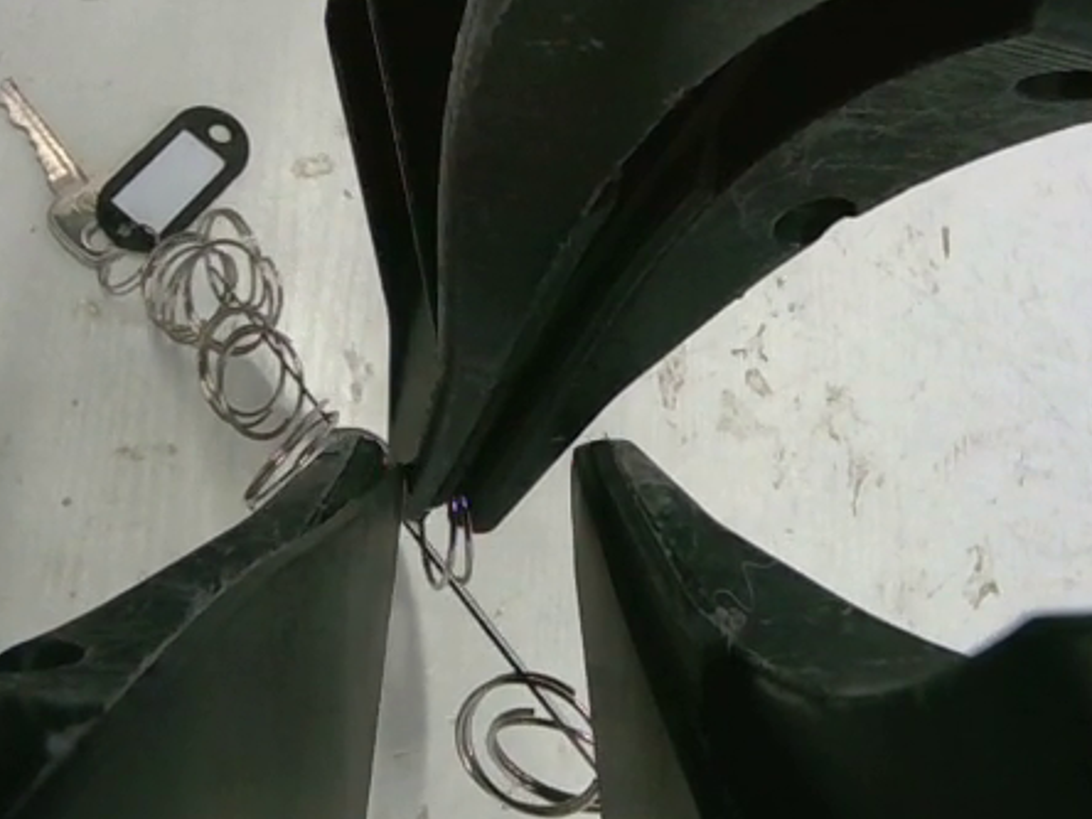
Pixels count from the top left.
Query: Would swinging the camera right bring the black-rimmed white tag at <183, 168> closer to the middle of the image?
Result: no
Query: Is it false that the silver key at <72, 212> sits left of the photo's centre?
Result: no
